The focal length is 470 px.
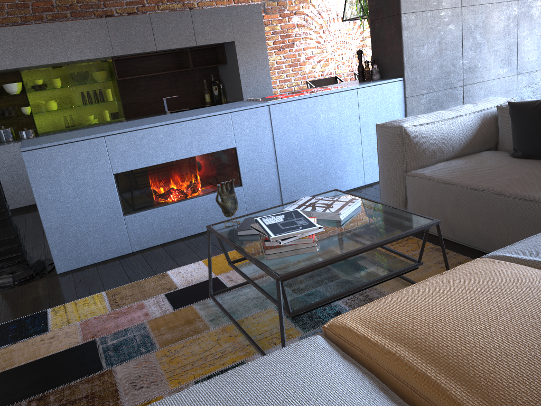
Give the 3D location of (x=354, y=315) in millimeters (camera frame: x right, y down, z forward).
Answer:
(251, 329, 1405)

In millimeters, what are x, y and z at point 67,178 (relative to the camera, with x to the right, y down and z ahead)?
(-1275, -173, 2942)

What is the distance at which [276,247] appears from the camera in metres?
1.77

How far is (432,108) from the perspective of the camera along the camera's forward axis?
414cm

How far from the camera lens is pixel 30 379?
195 centimetres

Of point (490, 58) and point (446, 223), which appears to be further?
point (490, 58)

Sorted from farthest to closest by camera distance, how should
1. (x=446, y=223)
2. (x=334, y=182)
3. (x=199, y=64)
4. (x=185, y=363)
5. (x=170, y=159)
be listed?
(x=199, y=64) → (x=334, y=182) → (x=170, y=159) → (x=446, y=223) → (x=185, y=363)

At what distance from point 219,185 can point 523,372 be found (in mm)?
1451

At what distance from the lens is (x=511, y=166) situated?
99.9 inches

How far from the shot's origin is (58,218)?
9.73 ft

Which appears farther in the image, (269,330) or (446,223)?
(446,223)

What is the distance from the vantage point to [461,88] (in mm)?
4245

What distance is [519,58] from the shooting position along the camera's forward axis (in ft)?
14.7

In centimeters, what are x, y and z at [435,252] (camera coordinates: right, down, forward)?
(90, 26, 256)

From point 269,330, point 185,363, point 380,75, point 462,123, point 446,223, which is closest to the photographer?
point 185,363

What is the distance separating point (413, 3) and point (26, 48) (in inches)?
145

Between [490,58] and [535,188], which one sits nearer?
[535,188]

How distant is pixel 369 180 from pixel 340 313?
6.89 ft

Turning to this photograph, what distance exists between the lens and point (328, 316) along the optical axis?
209 cm

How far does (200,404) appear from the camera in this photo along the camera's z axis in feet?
3.66

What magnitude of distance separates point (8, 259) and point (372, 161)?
2.83m

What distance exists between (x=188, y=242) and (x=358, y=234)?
5.50ft

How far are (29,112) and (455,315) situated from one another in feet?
17.2
